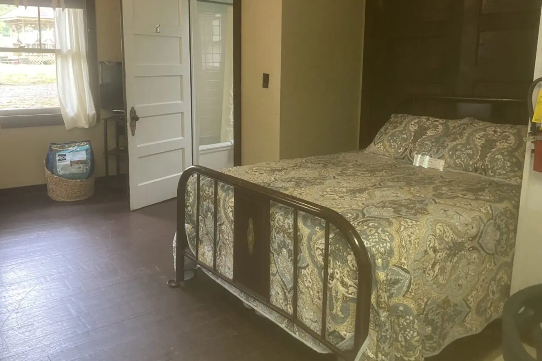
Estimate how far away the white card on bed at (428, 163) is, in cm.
286.1
